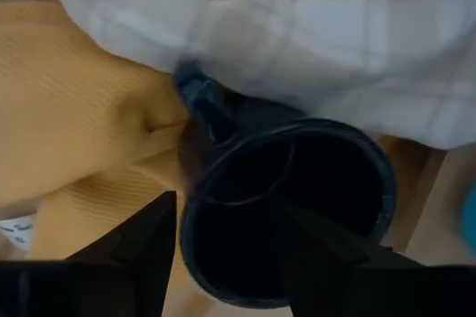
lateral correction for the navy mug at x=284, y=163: right
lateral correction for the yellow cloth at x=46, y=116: left
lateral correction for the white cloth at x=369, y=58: right
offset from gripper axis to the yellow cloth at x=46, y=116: left 3.8 inches, then up 0.8 inches
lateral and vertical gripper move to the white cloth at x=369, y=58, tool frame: right 2.8 inches, then up 2.1 inches
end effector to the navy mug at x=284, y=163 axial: 3.4 inches
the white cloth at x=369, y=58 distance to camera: 5.5 inches
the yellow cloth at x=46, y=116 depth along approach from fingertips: 2.6 inches
